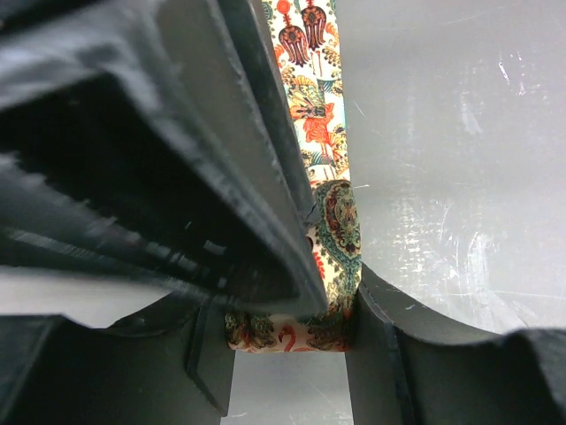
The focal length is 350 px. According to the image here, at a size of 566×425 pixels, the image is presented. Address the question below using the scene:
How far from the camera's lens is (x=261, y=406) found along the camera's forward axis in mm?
158

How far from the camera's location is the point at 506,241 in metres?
0.146

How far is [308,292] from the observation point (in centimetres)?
7.7

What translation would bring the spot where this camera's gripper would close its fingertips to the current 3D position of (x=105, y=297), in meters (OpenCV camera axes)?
(-0.087, 0.021, 0.012)

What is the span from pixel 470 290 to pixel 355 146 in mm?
79

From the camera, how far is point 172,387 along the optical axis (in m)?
0.064

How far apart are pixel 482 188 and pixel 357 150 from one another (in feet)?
0.180

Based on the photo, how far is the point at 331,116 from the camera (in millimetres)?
140

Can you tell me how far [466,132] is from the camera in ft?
0.475

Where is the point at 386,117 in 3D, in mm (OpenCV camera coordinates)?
(42, -41, 147)

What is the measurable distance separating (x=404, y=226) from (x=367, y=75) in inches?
2.61

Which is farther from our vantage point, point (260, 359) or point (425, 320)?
point (260, 359)

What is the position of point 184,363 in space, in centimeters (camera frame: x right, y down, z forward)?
(-2.1, 3.0, 6.9)

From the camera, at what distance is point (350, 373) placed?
0.117 metres

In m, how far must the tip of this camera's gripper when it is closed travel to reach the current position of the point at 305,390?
0.062

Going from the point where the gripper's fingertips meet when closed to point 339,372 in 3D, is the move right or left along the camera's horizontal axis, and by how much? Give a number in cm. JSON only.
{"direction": "right", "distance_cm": 2.2}

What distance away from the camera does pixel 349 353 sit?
11.5 cm

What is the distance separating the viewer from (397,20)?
14.5cm

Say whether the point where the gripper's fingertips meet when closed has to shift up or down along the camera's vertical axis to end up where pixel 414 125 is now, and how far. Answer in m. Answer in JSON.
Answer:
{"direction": "up", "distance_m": 0.056}

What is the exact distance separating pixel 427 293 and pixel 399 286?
0.012m

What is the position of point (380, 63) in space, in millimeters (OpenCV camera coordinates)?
(40, -64, 146)

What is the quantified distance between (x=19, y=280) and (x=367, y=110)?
0.594ft

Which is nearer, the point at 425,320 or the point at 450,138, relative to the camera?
the point at 425,320
